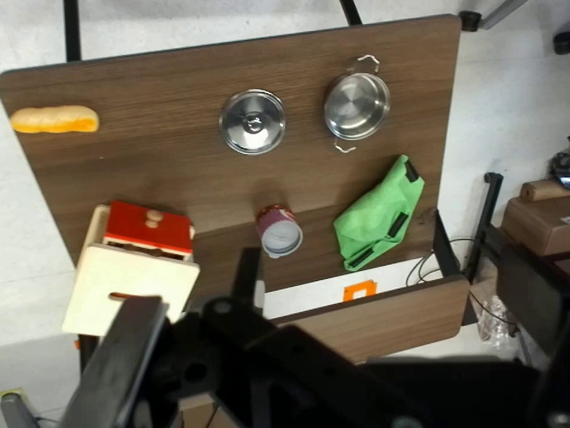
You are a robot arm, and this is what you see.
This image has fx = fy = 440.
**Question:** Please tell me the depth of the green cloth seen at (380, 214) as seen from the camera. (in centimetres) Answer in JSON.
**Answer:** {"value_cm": 76.4}

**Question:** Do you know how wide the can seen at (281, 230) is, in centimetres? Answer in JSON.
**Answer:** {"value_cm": 6.4}

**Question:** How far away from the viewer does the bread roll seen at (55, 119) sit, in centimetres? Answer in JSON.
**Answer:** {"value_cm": 56.6}

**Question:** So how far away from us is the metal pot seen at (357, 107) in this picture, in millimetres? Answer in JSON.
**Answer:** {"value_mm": 664}

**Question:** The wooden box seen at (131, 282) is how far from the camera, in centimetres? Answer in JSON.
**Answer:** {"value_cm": 61.1}

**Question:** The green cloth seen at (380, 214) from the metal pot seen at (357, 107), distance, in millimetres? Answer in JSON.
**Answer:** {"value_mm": 199}

